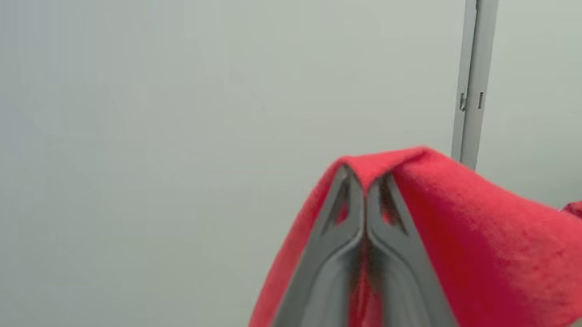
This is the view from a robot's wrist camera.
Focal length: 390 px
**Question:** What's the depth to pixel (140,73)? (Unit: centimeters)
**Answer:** 50.6

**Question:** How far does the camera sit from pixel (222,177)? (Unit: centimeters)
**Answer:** 59.2

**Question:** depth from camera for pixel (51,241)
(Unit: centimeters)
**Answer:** 53.4

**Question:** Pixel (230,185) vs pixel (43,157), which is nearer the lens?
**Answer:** pixel (43,157)

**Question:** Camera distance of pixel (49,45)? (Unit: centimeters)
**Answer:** 46.2

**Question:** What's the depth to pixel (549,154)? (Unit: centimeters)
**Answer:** 87.6

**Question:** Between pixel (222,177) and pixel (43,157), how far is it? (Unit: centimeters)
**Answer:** 21.5

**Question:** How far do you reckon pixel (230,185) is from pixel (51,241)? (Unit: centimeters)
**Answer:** 23.1

